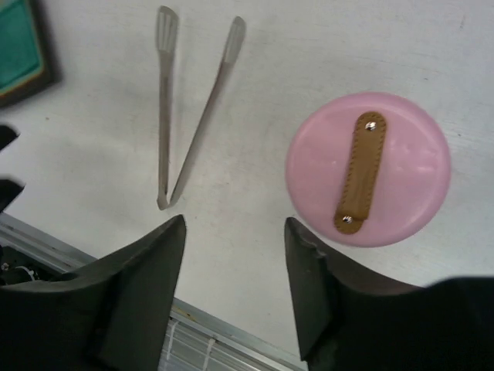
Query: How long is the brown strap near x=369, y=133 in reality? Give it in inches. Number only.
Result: 3.2
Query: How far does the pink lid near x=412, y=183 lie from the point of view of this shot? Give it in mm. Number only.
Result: 185
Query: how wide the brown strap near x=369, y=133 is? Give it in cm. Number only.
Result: 1.8
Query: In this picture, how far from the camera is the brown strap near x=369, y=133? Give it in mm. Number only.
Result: 190
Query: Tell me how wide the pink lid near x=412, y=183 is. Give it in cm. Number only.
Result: 10.2
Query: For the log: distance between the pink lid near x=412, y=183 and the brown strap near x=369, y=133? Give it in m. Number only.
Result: 0.041
